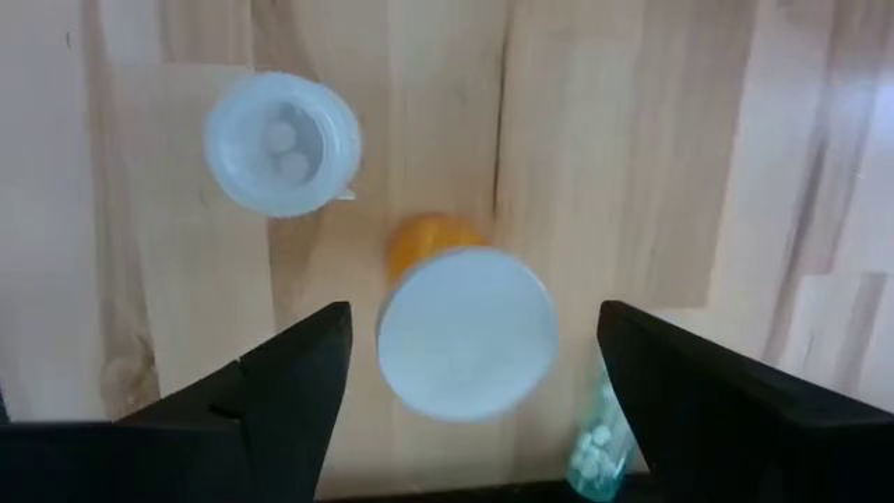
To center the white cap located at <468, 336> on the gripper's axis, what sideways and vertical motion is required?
0.3 centimetres to the left and 1.8 centimetres down, roughly.
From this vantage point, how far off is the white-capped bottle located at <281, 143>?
The white-capped bottle located at <281, 143> sits about 12.5 centimetres away.
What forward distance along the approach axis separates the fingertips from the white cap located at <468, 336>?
2.4 centimetres in the pointing direction.
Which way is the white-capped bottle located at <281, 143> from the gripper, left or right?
Left, that's it.
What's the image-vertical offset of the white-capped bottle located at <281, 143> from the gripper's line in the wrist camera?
It's 3.9 centimetres up.
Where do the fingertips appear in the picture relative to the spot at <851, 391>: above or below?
The fingertips appear above the spot at <851, 391> in the picture.
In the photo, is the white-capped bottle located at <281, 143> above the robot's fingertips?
Yes.
